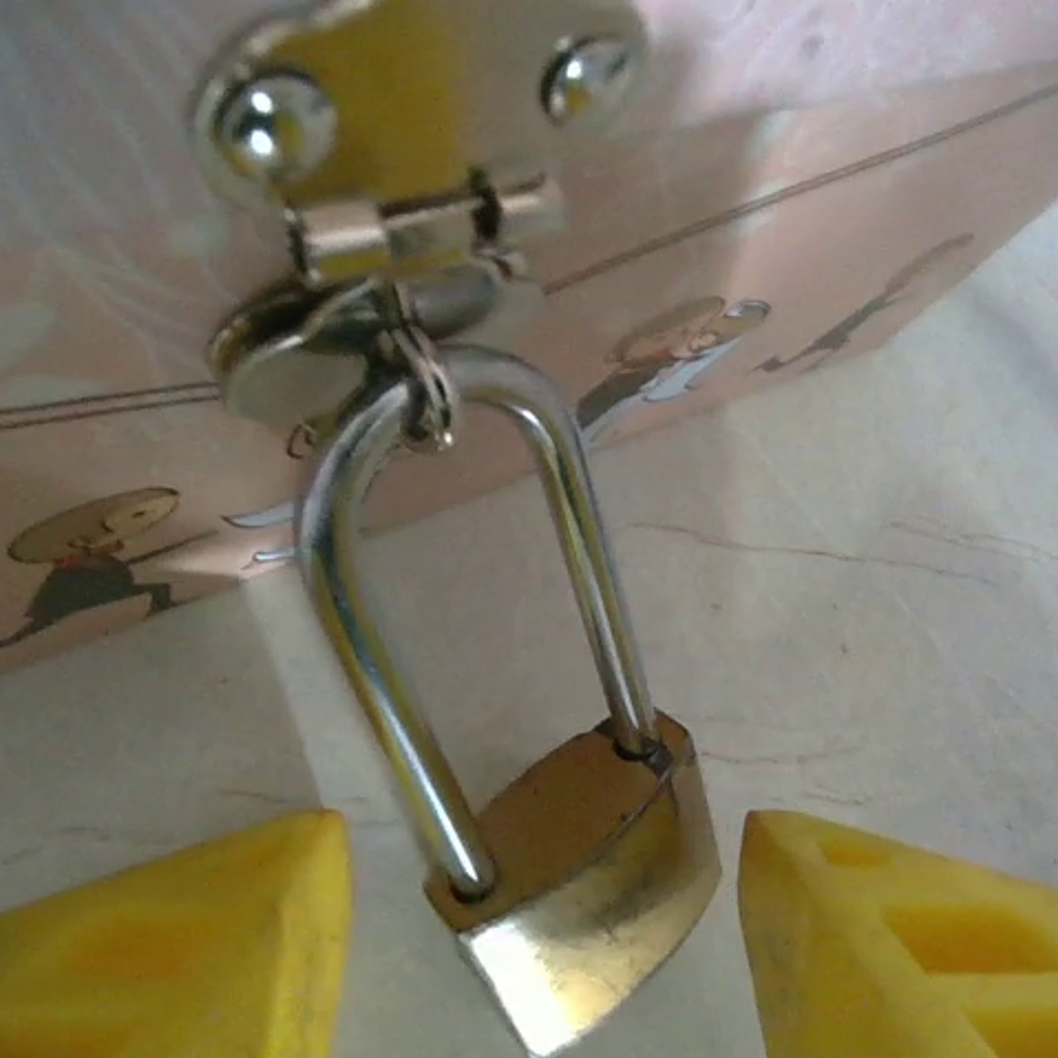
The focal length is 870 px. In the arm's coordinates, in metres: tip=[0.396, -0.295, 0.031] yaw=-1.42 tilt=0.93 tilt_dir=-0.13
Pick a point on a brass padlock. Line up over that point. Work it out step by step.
Brass padlock: pixel (584, 866)
Spot straight below the gripper: (544, 860)
Gap right in the image ≈ -0.002 m
Gap up in the image ≈ -0.002 m
Image right, in the arm's axes = (cos(yaw), sin(yaw)) = (cos(-1.42), sin(-1.42)) = (0.150, -0.989)
Image up, in the arm's axes = (-sin(yaw), cos(yaw)) = (0.989, 0.150)
Move = gap right × image right + gap up × image up = -0.002 × (0.150, -0.989) + (-0.002) × (0.989, 0.150) = (-0.002, 0.002) m
Goal = tip + move = (0.396, -0.295) + (-0.002, 0.002) = (0.394, -0.293) m
Length of the move = √((-0.002)² + 0.002²) = 0.003 m
Lined up before moving (within 0.02 m)? 0.003 < 0.02, so yes
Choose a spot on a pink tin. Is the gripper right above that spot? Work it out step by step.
Pink tin: pixel (43, 442)
Spot straight below the gripper: (544, 860)
Gap right in the image ≈ -0.047 m
Gap up in the image ≈ 0.020 m
Image right, in the arm's axes = (cos(yaw), sin(yaw)) = (cos(-1.42), sin(-1.42)) = (0.150, -0.989)
Image up, in the arm's axes = (-sin(yaw), cos(yaw)) = (0.989, 0.150)
Move = gap right × image right + gap up × image up = -0.047 × (0.150, -0.989) + 0.020 × (0.989, 0.150) = (0.013, 0.049) m
Goal = tip + move = (0.396, -0.295) + (0.013, 0.049) = (0.409, -0.246) m
Length of the move = √(0.013² + 0.049²) = 0.051 m
Lined up (within 0.02 m)? 0.051 ≥ 0.02, so no
